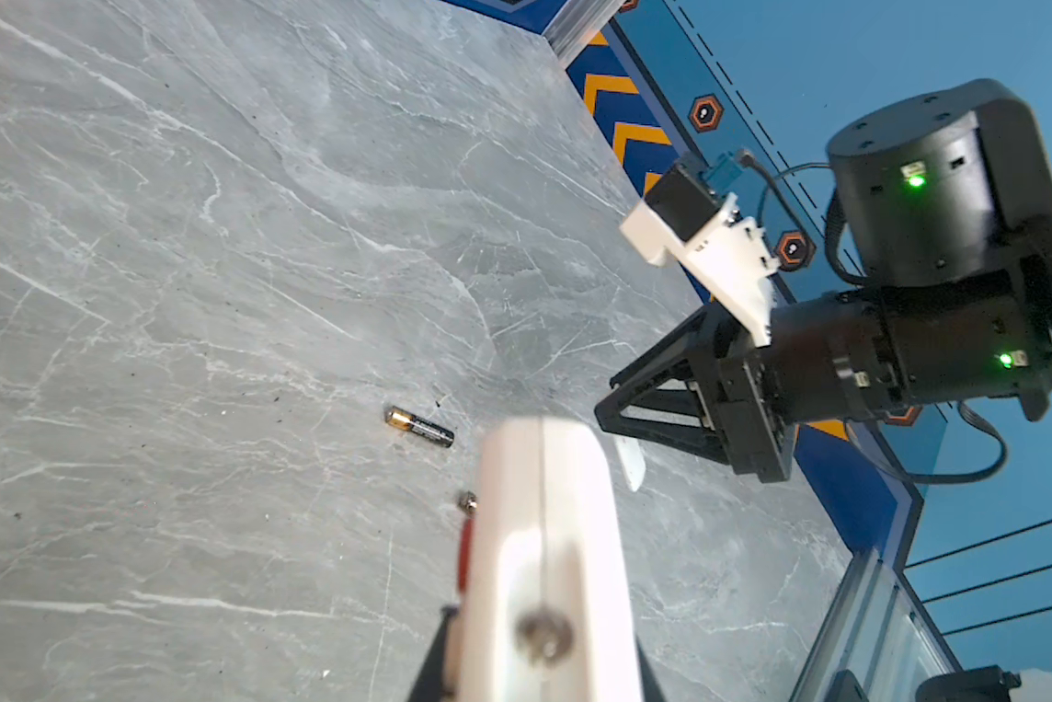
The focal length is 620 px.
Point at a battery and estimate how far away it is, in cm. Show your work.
Position in the image: (400, 419)
Endpoints: (385, 412), (453, 441)
Size in the image = sqrt((453 - 385)^2 + (441 - 412)^2) = 74 px
True size: about 4.5 cm
Distance = focal length * true size / size in the image = 620 * 4.5 / 74 = 37.7 cm
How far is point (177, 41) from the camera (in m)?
0.407
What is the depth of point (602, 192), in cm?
71.8
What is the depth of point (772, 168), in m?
0.750
